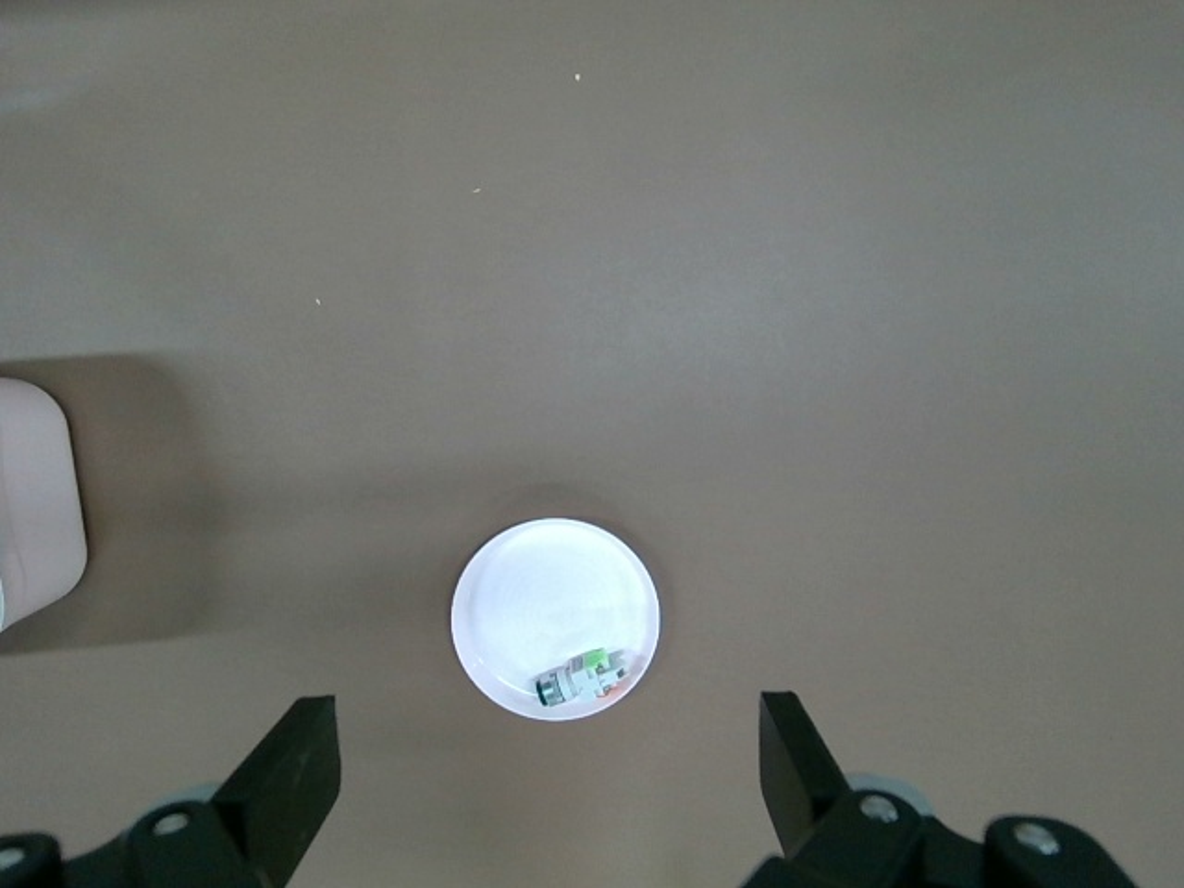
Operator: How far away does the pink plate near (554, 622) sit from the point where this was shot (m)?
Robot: About 0.646 metres.
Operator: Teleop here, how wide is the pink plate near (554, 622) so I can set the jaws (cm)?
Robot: About 18.5 centimetres.
